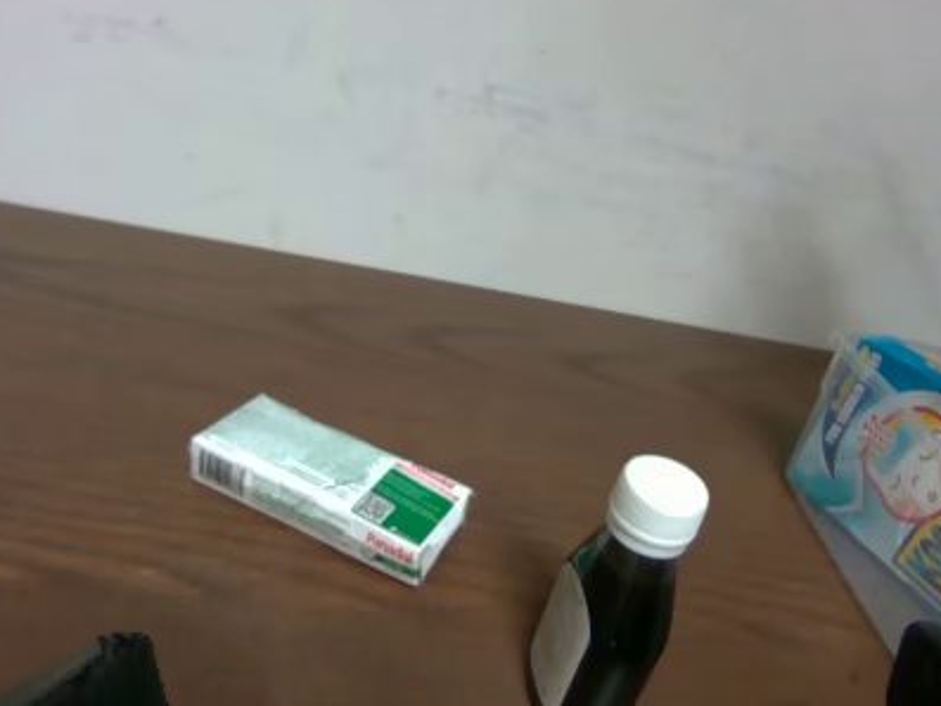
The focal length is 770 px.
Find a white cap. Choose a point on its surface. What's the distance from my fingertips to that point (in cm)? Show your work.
Where the fingertips would meet: pixel (499, 666), depth ≈ 9.5 cm
White cap: pixel (657, 503), depth ≈ 24.3 cm
Forward = object depth − fingertip depth = 24.3 − 9.5 = 14.8 cm
Right of the fingertips ≈ 4.8 cm
Down from the fingertips ≈ 0.1 cm
Distance = √(forward² + right² + down²) = √(14.8² + 4.8² + 0.1²) = 15.6 cm
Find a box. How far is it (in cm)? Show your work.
Location: (373, 503)
Edges: (215, 426), (447, 540)
Size in pixels = √((447 − 215)² + (540 − 426)²) = 258 px
Actual size ≈ 12.1 cm
Depth = focal length × actual size / size in pixels = 770 × 12.1 / 258 = 36.1 cm
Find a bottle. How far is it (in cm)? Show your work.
Location: (605, 621)
Edges: (557, 577), (669, 622)
Size in pixels = √((669 − 557)² + (622 − 577)²) = 121 px
Actual size ≈ 4.2 cm
Depth = focal length × actual size / size in pixels = 770 × 4.2 / 121 = 26.7 cm
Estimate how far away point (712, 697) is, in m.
0.327
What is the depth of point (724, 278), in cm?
64.3
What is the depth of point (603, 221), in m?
0.605
